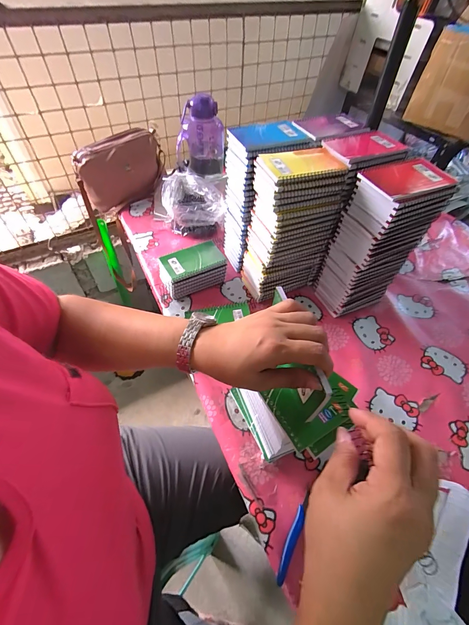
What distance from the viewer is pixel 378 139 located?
527mm

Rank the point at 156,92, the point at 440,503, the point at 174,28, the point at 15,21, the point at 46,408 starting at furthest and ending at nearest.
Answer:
the point at 156,92 → the point at 174,28 → the point at 15,21 → the point at 440,503 → the point at 46,408

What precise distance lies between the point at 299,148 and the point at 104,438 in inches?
20.95

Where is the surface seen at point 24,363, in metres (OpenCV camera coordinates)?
(-0.161, 0.039, 0.221)

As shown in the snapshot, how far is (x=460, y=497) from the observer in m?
0.36

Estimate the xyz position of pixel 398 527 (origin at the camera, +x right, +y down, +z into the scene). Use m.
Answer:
(0.097, 0.128, 0.170)

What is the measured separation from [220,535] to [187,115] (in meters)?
1.31

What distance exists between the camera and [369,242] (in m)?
0.48

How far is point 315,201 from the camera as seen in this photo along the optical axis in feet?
1.61

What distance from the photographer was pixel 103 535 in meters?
0.21

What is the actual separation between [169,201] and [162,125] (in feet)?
1.17

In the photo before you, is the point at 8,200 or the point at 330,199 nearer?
the point at 330,199

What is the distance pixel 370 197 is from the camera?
451mm

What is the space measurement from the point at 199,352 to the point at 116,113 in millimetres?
864

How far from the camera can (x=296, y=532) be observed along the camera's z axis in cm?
40.0

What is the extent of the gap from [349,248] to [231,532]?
0.99m

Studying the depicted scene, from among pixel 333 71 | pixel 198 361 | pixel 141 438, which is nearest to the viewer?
pixel 198 361

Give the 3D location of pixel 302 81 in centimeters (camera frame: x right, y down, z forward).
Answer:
(24.7, -83.6, 103.6)

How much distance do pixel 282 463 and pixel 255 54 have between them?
44.37 inches

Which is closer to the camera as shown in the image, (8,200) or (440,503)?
(440,503)

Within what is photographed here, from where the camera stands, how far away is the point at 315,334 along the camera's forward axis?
0.27 metres

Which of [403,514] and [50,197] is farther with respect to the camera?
[50,197]

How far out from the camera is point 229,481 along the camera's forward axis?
1.532 feet
